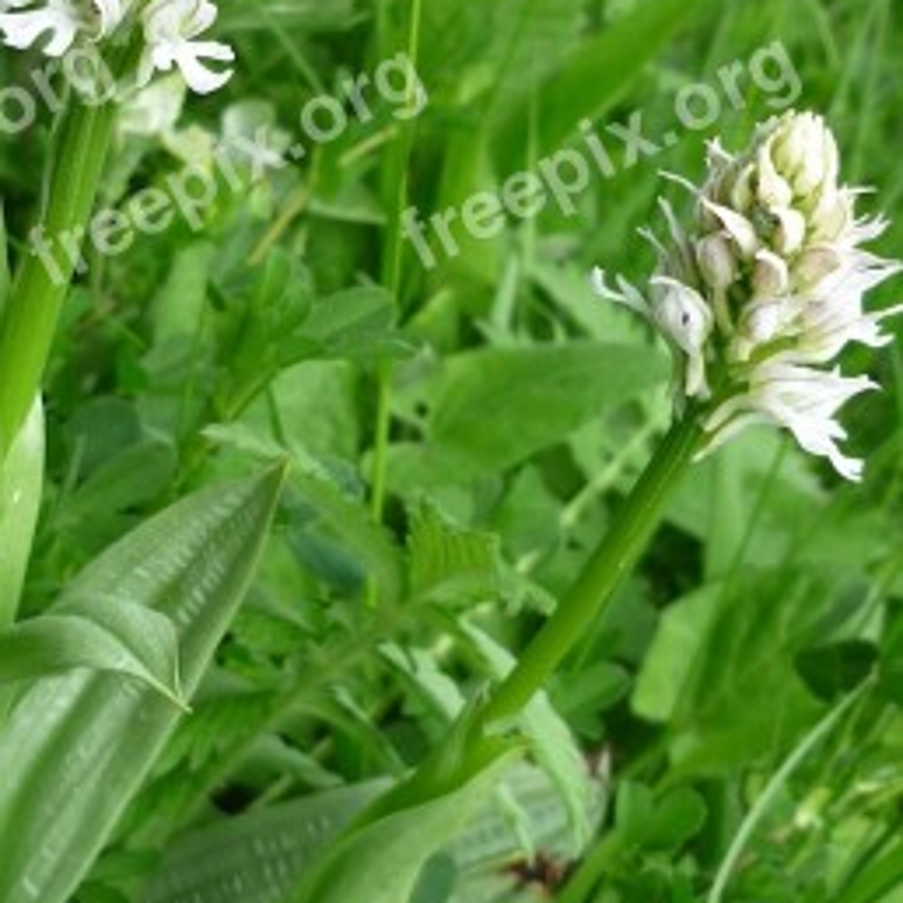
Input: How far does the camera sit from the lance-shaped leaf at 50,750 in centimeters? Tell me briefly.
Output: The lance-shaped leaf at 50,750 sits about 40.2 centimeters away.
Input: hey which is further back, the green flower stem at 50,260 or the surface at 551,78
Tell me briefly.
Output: Looks like the surface at 551,78.
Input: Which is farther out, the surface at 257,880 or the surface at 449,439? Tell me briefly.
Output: The surface at 449,439, it's more distant.
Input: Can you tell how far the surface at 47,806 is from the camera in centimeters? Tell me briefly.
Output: 40.1 centimeters or so.
